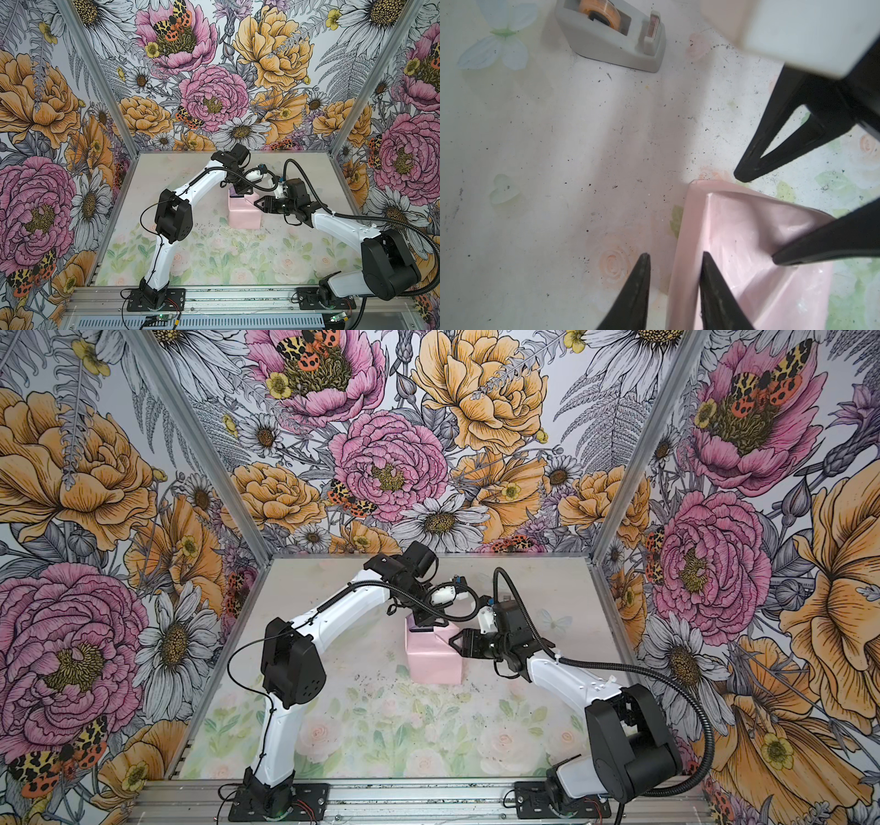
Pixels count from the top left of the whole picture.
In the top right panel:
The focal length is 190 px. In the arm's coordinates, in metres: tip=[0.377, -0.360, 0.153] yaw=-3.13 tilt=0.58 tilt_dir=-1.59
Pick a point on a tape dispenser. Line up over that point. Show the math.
Tape dispenser: pixel (612, 43)
Spot straight below the gripper: (673, 262)
Error right in the image ≈ -0.067 m
Error up in the image ≈ 0.186 m
Image right, in the arm's axes = (cos(yaw), sin(yaw)) = (cos(-3.13), sin(-3.13)) = (-1.000, -0.012)
Image up, in the arm's axes = (-sin(yaw), cos(yaw)) = (0.012, -1.000)
Move = error right × image right + error up × image up = -0.067 × (-1.000, -0.012) + 0.186 × (0.012, -1.000) = (0.069, -0.185) m
New position = tip + move = (0.377, -0.360) + (0.069, -0.185) = (0.446, -0.545) m
Length of the move = √(0.069² + (-0.185)²) = 0.197 m
Lined up to begin with (within 0.02 m)? 0.197 ≥ 0.02, so no
